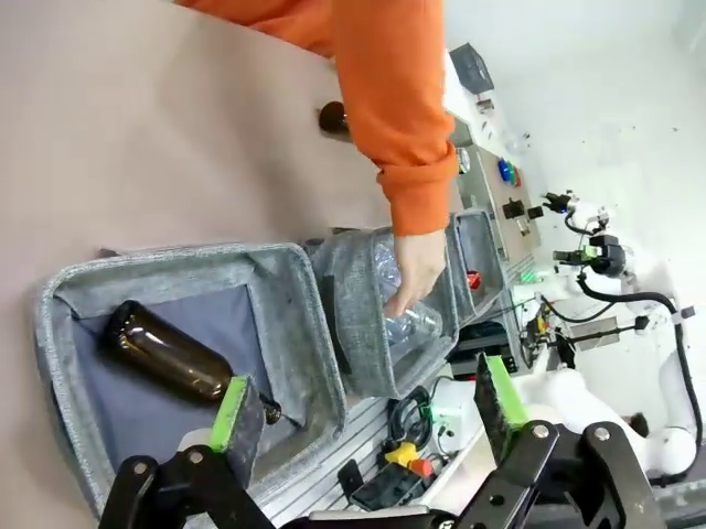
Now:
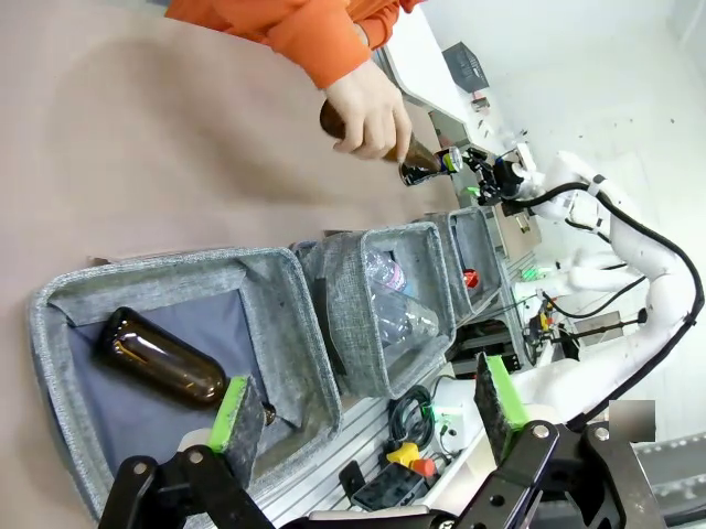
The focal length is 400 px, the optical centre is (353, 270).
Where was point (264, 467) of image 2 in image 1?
[268, 467]
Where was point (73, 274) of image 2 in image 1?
[80, 266]
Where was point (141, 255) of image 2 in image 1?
[151, 247]
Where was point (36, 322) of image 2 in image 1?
[42, 314]
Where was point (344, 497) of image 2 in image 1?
[342, 496]
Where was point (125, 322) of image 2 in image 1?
[132, 316]
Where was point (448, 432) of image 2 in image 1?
[446, 433]
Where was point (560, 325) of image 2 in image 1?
[557, 329]
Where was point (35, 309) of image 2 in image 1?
[41, 301]
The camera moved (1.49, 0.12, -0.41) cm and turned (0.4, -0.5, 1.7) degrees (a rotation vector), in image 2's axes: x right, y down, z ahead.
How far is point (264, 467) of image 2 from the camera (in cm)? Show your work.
In image 1: (268, 467)
Lens distortion: too large to triangulate
Estimated depth ≈ 36.0 cm
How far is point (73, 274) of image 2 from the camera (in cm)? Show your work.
In image 1: (80, 266)
Lens distortion: too large to triangulate
Estimated depth ≈ 23.2 cm
